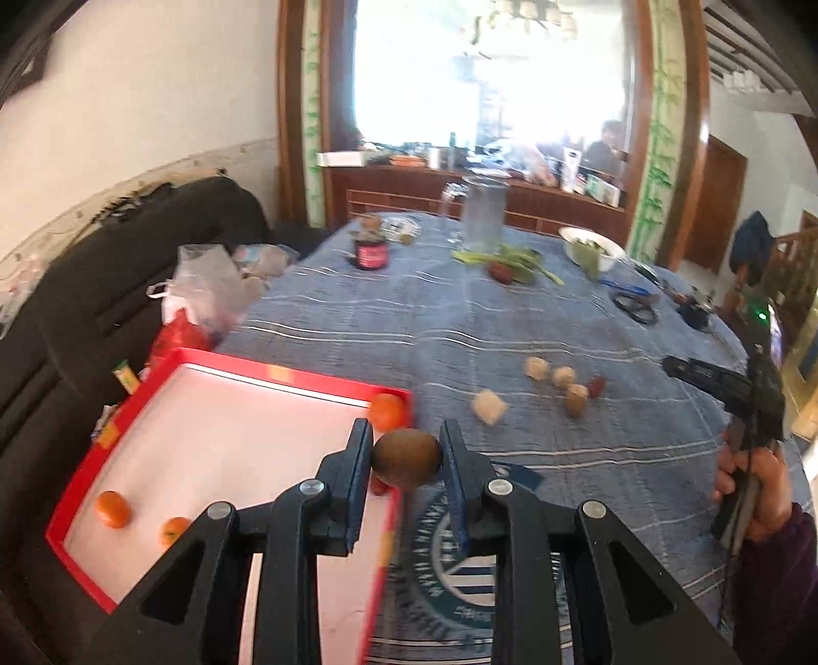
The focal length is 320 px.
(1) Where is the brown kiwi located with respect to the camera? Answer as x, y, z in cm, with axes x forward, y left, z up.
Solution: (10.5, -0.1, -3.9)
